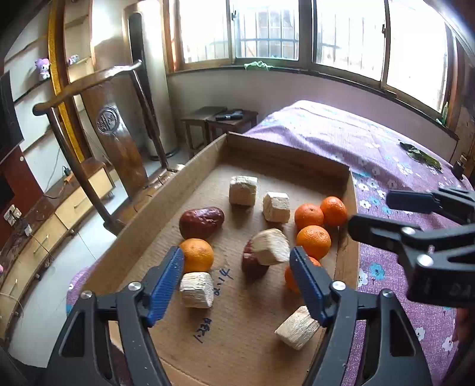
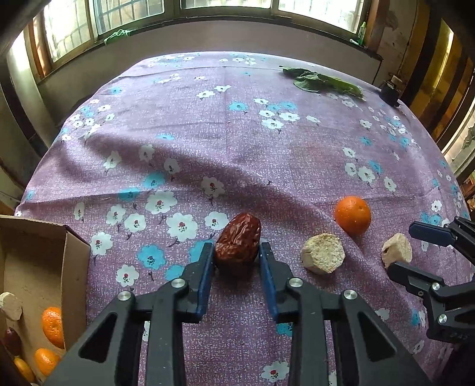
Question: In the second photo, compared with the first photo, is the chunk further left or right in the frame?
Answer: Right

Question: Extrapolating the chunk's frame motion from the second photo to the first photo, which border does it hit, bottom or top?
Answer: Top

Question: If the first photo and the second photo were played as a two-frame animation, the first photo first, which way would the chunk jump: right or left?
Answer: Right

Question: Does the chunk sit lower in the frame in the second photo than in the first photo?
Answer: Yes

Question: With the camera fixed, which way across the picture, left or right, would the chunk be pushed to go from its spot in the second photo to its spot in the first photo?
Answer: Left

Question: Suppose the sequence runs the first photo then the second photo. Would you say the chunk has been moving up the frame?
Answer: No

